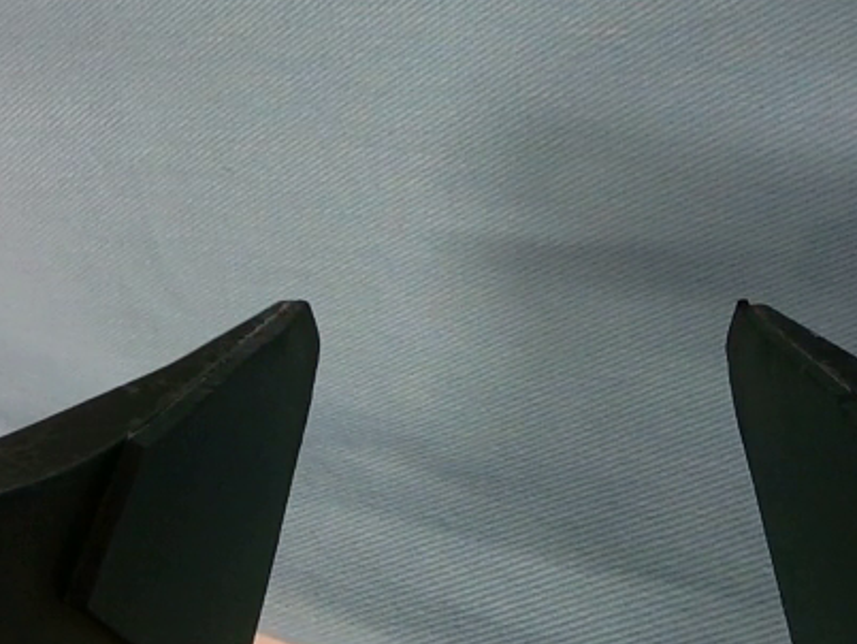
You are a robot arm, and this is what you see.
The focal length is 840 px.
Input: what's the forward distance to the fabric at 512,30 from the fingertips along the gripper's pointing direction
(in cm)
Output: roughly 5.9 cm
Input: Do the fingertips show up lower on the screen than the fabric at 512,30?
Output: yes
